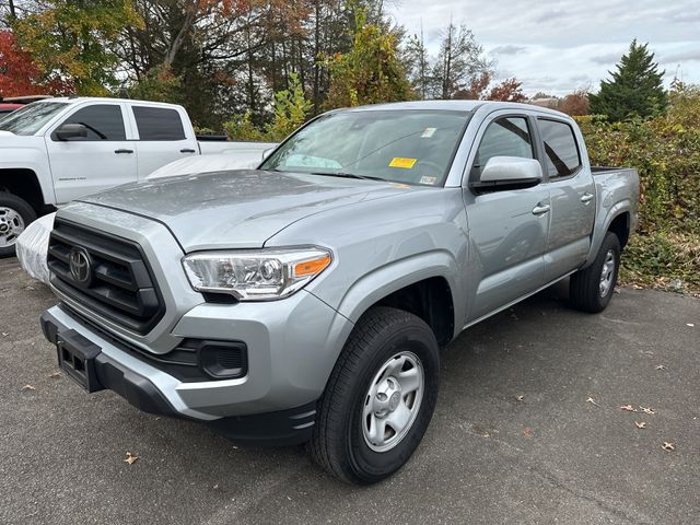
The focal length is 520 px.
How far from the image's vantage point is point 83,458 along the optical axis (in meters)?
2.57

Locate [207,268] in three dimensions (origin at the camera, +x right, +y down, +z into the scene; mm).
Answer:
(-532, 22, 1930)

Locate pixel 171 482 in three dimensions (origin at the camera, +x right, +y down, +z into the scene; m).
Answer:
(-0.83, 1.03, 2.42)

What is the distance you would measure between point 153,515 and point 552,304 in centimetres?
424

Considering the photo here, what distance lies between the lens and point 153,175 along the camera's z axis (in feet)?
19.5

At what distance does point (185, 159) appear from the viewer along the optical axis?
258 inches

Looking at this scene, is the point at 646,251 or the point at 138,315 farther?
the point at 646,251

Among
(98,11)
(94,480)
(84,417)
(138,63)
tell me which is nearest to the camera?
(94,480)

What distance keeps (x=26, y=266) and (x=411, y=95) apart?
6819 mm

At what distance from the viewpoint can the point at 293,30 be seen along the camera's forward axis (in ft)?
77.6

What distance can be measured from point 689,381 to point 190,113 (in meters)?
27.3

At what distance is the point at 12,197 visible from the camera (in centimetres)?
606

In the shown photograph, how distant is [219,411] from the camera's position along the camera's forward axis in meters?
1.96

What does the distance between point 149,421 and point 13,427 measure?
0.71 meters

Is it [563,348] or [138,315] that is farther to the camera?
[563,348]

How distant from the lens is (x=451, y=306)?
2.75 meters

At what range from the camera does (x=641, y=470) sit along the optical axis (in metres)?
2.63

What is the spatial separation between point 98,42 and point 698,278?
13.8 metres

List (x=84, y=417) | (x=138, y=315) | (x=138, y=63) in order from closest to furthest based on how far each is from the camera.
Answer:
(x=138, y=315), (x=84, y=417), (x=138, y=63)

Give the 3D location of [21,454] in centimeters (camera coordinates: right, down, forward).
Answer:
(-164, 96, 258)

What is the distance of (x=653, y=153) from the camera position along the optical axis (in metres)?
8.18

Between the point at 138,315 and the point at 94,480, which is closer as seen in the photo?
the point at 138,315

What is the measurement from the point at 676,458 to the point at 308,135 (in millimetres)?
3013
